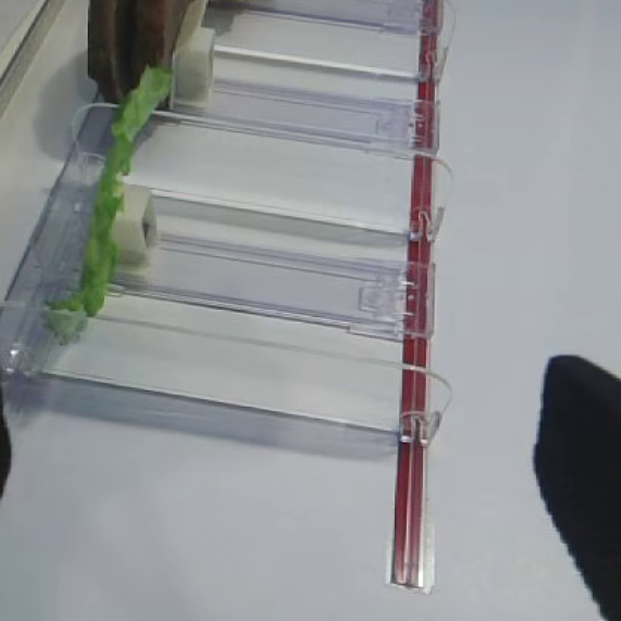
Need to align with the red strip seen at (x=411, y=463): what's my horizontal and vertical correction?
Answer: right: 0.055 meters, down: 0.122 meters
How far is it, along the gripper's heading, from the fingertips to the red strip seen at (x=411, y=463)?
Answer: 0.134 meters
